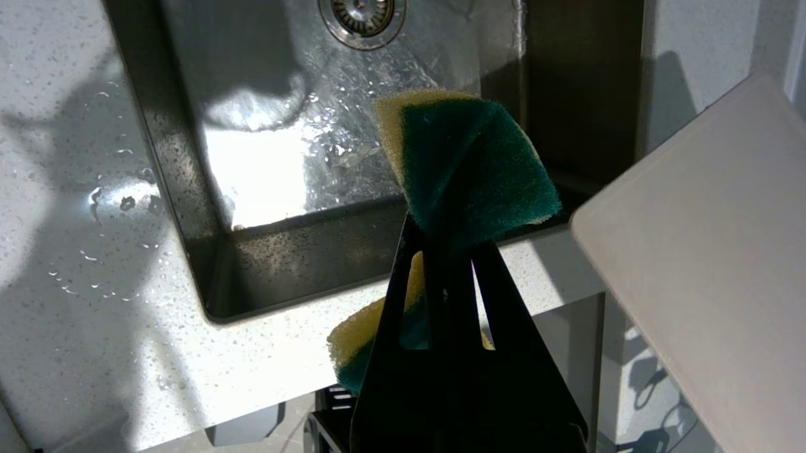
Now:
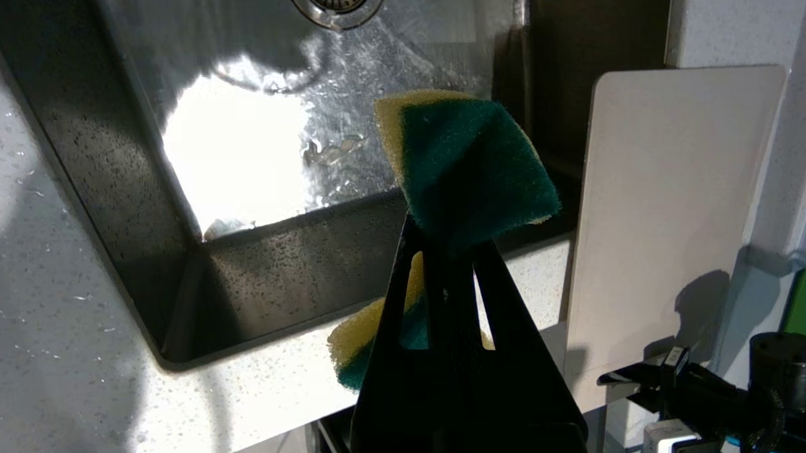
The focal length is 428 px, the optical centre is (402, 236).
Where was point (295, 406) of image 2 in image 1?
[317, 368]
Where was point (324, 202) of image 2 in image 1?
[341, 201]
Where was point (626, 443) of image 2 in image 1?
[617, 437]
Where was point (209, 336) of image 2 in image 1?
[245, 299]
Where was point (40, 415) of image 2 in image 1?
[101, 352]
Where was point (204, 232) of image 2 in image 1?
[232, 223]
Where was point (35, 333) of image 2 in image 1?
[108, 275]
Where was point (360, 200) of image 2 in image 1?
[373, 201]
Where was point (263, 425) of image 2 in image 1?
[289, 384]
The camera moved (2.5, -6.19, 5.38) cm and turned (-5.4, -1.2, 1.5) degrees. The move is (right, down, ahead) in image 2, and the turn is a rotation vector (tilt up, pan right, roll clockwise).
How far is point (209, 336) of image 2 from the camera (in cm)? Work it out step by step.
In image 1: (245, 299)
Lens distortion: small
With the camera's turn undone = (245, 299) rotated by (5.4, 1.2, -1.5) degrees = (258, 262)
Parallax in y = 262 - 336 = -74 px
Pixels from centre = 262 - 236 = 26 px
Depth = (focal length · move down - pixels from centre · move ahead) / parallax = (428 · (-6.19) - 26 · 5.38) / (-74) = (-2649.32 - 139.88) / (-74) = -2789.2 / (-74) = 37.7 cm
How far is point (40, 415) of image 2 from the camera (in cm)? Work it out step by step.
In image 1: (101, 352)
Lens distortion: small
With the camera's turn undone = (101, 352) rotated by (5.4, 1.2, -1.5) degrees = (123, 316)
Parallax in y = 316 - 415 = -99 px
Pixels from centre = 316 - 236 = 80 px
Depth = (focal length · move down - pixels from centre · move ahead) / parallax = (428 · (-6.19) - 80 · 5.38) / (-99) = (-2649.32 - 430.4) / (-99) = -3079.72 / (-99) = 31.1 cm
